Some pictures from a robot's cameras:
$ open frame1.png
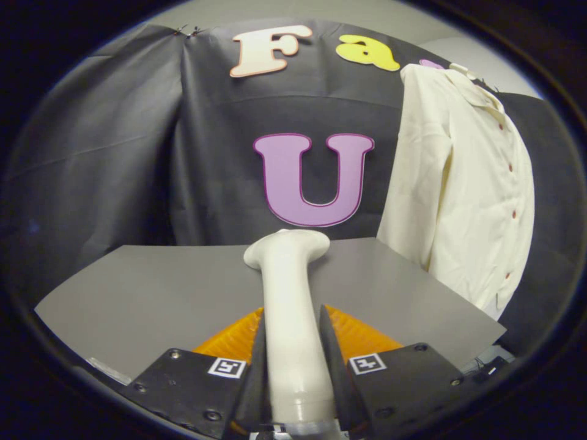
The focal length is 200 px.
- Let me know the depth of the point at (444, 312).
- 130 mm
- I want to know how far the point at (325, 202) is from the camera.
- 546 mm
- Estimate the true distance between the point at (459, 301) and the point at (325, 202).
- 443 mm
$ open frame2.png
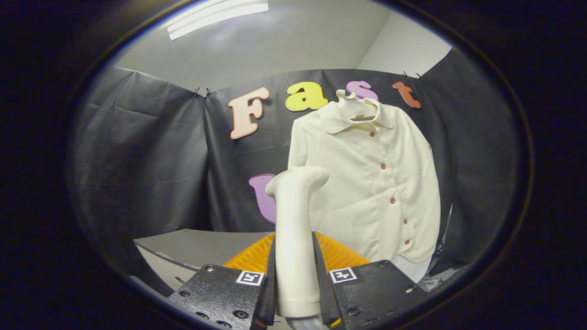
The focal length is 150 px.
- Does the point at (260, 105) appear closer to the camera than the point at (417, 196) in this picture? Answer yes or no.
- no
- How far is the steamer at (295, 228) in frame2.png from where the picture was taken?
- 113 mm
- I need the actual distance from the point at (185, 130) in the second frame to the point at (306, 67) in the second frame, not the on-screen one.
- 2004 mm
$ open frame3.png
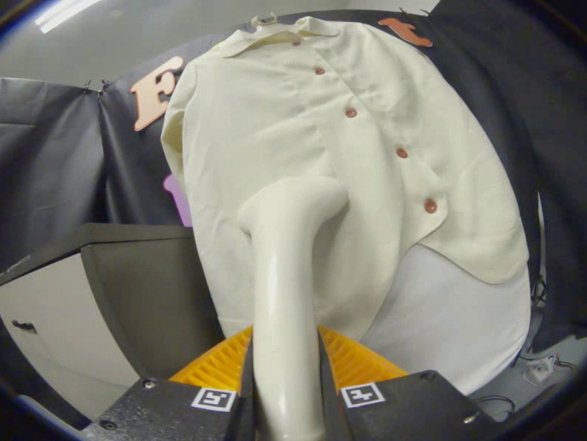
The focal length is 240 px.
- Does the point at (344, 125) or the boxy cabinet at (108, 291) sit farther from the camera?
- the point at (344, 125)
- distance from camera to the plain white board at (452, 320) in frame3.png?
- 203 mm
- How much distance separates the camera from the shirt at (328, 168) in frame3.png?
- 256 mm
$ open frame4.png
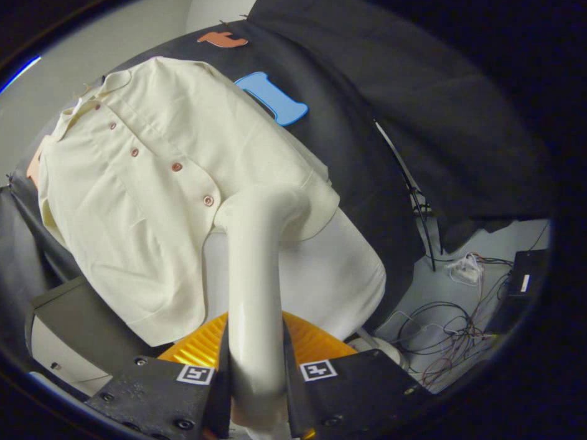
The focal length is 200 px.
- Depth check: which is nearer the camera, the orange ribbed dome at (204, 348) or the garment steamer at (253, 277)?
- the orange ribbed dome
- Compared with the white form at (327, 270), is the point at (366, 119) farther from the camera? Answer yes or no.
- yes
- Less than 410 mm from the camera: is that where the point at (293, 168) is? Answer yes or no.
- yes
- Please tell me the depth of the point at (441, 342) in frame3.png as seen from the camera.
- 199 mm
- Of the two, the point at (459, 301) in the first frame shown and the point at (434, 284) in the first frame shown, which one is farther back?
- the point at (434, 284) in the first frame shown
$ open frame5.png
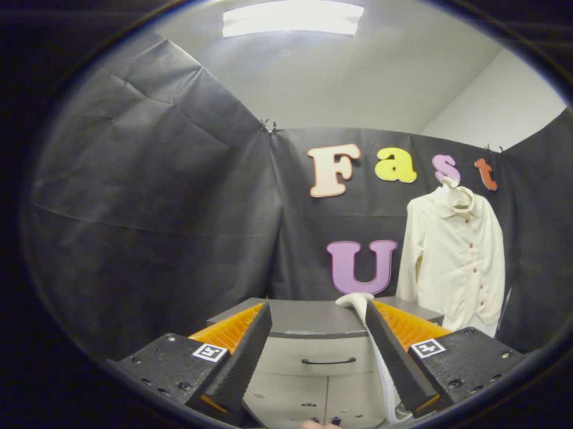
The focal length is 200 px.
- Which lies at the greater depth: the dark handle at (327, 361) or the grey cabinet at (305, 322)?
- the grey cabinet
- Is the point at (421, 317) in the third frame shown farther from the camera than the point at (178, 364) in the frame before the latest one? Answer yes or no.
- yes
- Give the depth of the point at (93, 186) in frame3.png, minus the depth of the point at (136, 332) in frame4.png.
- 382 mm
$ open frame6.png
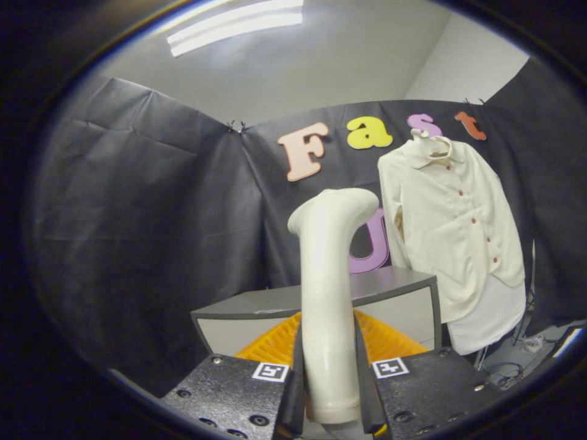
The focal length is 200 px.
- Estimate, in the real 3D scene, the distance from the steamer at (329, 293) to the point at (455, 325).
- 519 mm
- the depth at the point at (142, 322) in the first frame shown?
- 126 mm
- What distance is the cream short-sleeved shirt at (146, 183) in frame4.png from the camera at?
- 219 mm
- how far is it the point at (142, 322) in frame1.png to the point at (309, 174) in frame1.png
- 510 mm
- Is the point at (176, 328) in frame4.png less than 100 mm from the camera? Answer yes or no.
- no
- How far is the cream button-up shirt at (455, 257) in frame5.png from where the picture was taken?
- 416 mm
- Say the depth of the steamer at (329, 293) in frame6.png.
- 113 mm
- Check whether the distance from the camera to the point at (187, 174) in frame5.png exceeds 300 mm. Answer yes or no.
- yes
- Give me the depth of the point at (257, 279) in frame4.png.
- 117 mm
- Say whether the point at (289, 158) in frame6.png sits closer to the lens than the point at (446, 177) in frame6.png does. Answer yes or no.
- no
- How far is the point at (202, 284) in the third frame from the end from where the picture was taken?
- 232 mm
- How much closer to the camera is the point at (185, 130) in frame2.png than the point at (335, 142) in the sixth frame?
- 272 mm
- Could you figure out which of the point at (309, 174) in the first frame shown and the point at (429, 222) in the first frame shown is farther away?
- the point at (309, 174) in the first frame shown
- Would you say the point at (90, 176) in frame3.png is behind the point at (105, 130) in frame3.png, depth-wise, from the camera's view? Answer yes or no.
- no
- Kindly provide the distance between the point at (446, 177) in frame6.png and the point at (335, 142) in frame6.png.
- 595 mm
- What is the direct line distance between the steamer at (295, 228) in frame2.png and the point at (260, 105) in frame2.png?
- 799 mm
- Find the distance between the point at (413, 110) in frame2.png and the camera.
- 672 mm
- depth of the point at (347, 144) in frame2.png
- 358 mm
